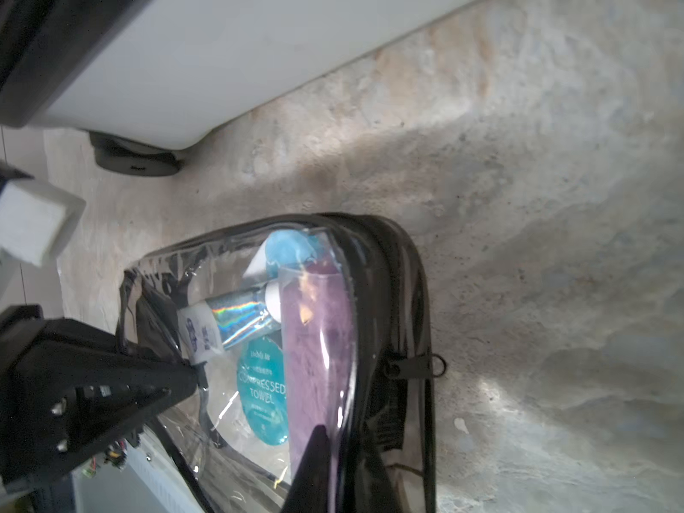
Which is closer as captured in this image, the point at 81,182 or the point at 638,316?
the point at 638,316

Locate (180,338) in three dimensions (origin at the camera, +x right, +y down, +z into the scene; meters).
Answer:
(-0.097, 0.047, 0.169)

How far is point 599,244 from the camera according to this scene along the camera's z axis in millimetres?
106

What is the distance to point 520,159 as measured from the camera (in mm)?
117

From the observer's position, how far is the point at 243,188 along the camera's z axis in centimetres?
21.5

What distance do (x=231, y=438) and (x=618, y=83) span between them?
0.720 ft

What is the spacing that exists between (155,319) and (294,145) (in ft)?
0.445

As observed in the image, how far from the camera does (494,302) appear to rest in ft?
0.412

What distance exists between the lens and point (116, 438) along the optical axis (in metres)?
0.160

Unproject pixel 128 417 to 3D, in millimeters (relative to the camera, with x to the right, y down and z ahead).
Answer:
(-126, 88, 161)

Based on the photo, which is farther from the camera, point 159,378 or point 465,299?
point 159,378

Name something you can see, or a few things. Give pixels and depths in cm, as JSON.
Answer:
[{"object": "luggage", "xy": [206, 67], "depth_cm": 13.3}]

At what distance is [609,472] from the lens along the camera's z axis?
0.350ft

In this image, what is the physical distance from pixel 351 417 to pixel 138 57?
0.148m

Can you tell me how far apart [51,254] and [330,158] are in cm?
15.0

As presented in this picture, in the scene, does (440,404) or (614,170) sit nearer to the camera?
(614,170)

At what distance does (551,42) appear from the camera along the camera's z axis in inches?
4.36

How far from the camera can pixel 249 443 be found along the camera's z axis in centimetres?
14.2
